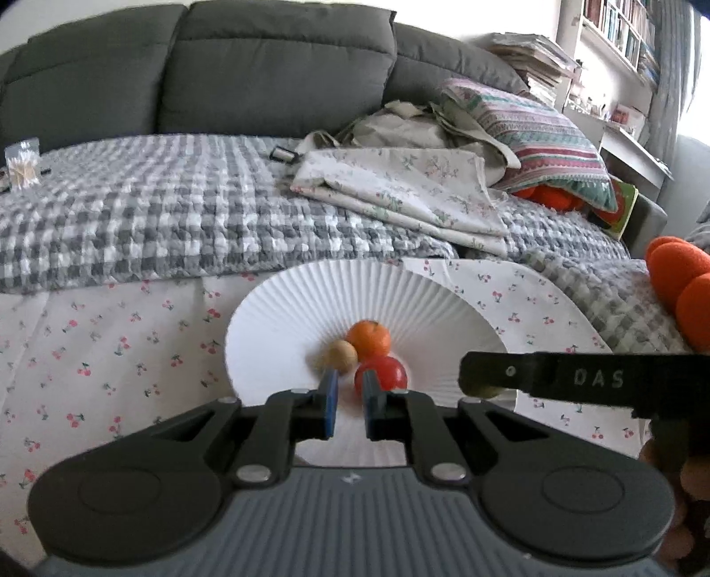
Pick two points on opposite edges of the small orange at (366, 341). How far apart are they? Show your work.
Real span ~ 3.0 cm
Opposite edges: (355, 349), (386, 328)
Apparent span = sqrt((386 - 355)**2 + (349 - 328)**2) = 37 px
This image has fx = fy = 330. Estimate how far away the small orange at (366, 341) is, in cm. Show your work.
Distance = focal length * real span / apparent span = 330 * 3.0 / 37 = 26.8 cm
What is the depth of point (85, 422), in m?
0.168
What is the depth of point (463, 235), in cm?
41.2
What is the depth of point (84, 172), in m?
0.366
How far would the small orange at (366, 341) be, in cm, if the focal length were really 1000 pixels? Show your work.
Distance = focal length * real span / apparent span = 1000 * 3.0 / 37 = 81.1 cm
